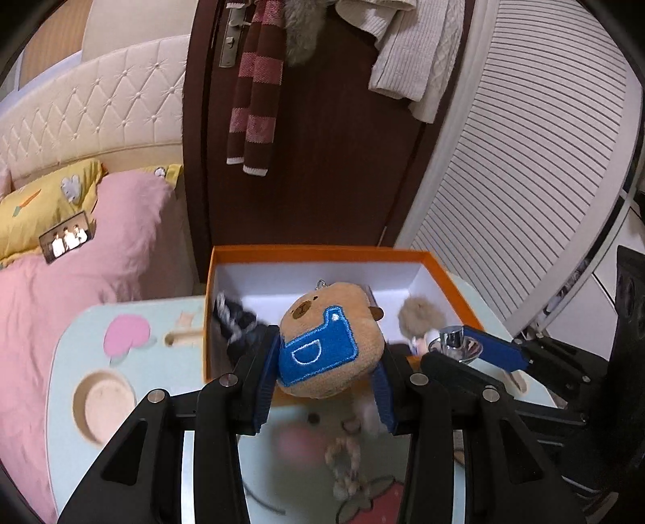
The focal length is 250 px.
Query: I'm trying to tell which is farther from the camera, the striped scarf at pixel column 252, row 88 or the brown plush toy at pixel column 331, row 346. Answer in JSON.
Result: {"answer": "striped scarf"}
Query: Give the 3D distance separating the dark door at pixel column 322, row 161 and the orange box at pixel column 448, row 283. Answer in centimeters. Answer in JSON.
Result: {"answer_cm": 60.5}
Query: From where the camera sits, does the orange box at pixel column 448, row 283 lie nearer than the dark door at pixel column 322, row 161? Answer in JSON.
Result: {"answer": true}
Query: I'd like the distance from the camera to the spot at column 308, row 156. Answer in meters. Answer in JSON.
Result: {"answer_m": 0.702}
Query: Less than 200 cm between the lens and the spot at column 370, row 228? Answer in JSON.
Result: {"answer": true}
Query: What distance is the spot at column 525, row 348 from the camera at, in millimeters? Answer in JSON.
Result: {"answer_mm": 116}
